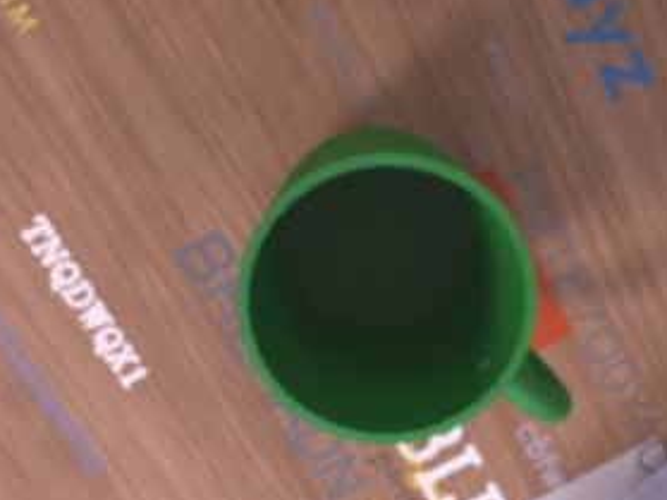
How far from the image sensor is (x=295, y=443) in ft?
1.196

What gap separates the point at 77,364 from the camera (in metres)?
0.361

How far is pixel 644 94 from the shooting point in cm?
33.6

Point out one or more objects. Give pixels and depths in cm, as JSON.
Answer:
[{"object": "mug", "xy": [390, 295], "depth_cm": 34.9}]

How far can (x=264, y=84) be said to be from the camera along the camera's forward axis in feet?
1.115

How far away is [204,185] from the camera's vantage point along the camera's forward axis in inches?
13.66
